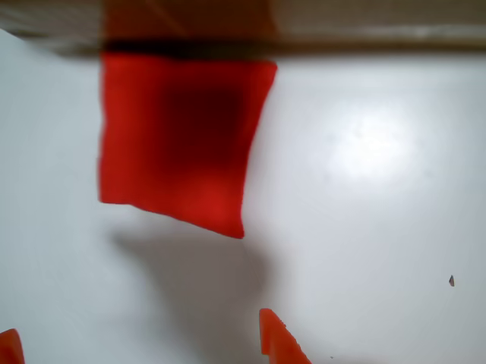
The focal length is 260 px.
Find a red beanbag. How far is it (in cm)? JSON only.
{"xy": [181, 117], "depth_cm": 12.5}
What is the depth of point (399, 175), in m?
0.117
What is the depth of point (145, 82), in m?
0.124
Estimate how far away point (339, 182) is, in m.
0.122
